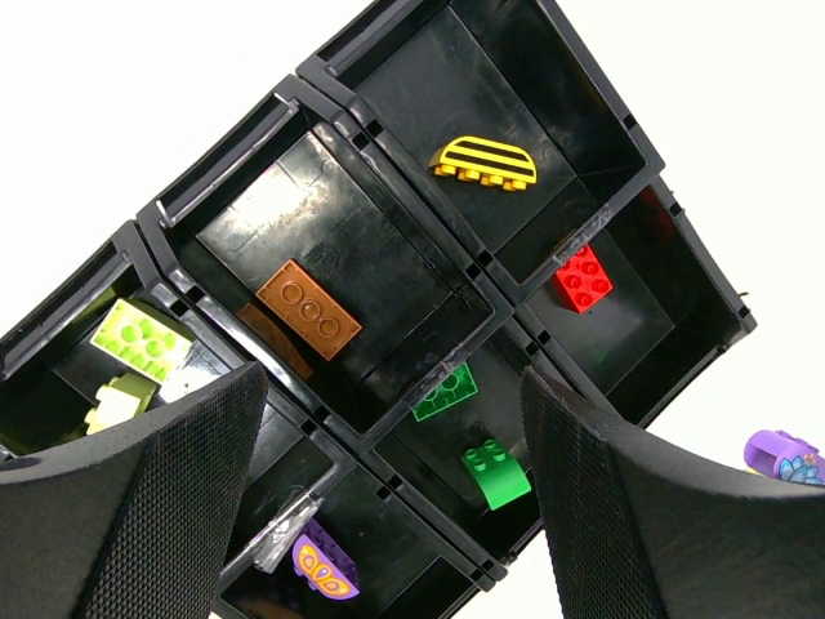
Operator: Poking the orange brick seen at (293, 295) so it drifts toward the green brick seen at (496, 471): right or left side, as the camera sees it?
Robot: Left.
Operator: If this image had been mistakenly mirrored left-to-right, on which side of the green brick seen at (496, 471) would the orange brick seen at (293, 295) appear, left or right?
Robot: Right.
